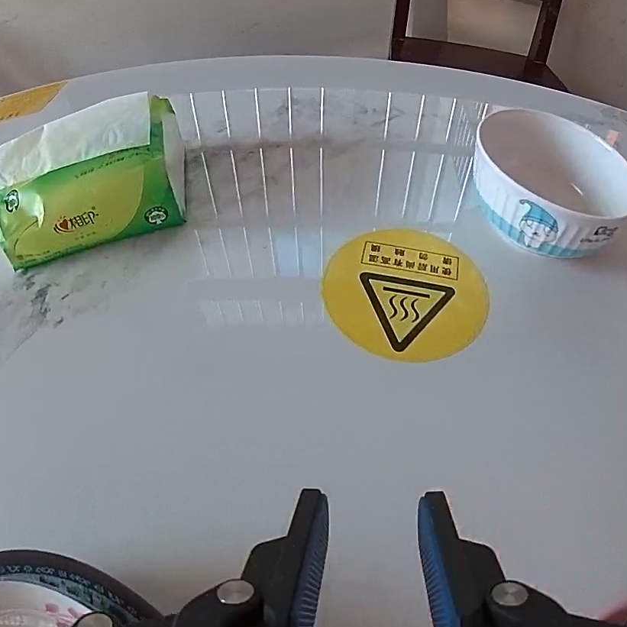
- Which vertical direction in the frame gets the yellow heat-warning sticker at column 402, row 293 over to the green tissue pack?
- up
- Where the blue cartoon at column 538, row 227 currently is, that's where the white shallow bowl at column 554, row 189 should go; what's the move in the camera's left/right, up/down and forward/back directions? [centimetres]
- left 4.1 cm / down 5.5 cm / back 6.3 cm
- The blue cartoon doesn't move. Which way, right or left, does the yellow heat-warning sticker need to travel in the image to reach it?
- right
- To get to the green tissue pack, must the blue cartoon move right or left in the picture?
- left
